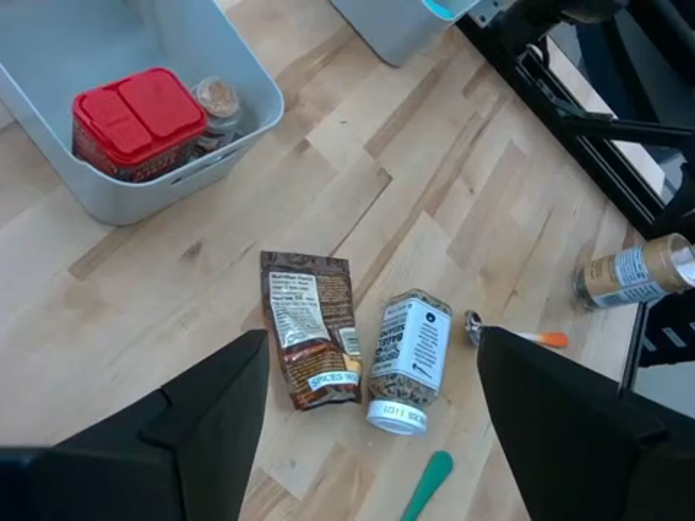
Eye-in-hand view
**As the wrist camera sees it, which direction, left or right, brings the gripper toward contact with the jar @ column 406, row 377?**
right

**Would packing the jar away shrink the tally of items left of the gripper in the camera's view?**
no

